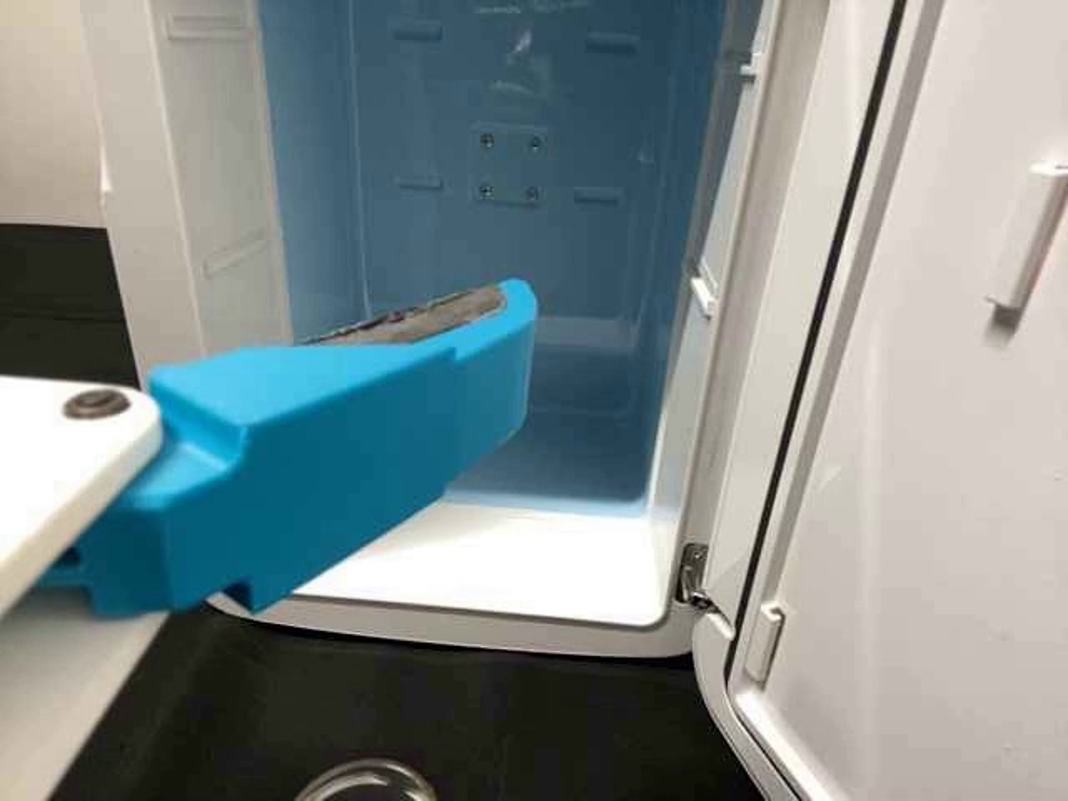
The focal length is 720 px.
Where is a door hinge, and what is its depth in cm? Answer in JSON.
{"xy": [695, 554], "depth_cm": 33.2}
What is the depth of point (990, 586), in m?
0.20
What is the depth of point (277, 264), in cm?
36.7
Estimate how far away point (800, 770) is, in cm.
27.9
